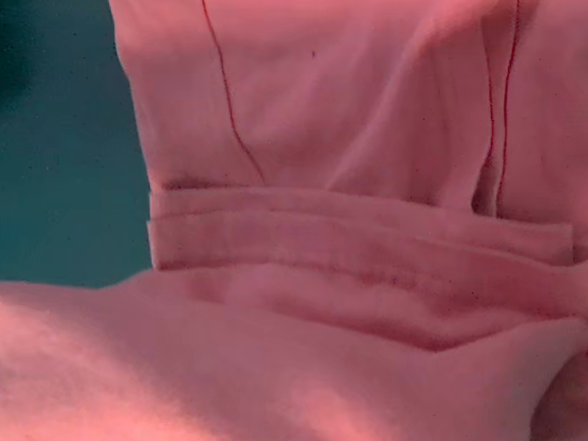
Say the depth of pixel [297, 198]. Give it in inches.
9.8in
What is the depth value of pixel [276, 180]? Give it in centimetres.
26.4cm
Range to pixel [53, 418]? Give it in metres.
0.164m
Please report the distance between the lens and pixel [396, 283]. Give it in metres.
0.220m
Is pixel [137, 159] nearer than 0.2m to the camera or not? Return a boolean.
False
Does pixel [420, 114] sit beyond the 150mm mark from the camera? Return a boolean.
True
